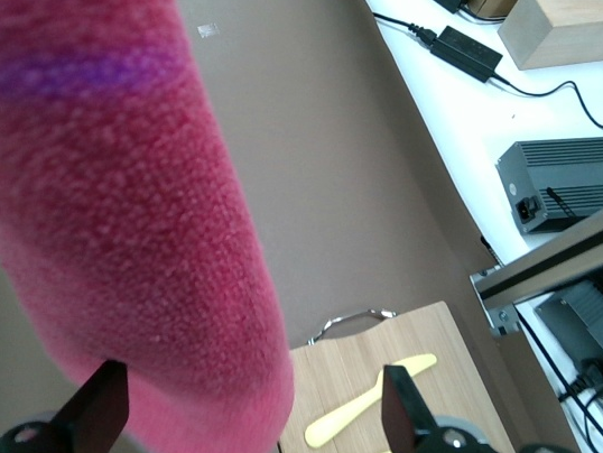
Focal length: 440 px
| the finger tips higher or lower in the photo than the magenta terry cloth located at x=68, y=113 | Lower |
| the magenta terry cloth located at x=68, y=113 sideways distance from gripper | Left by 3.5 centimeters |
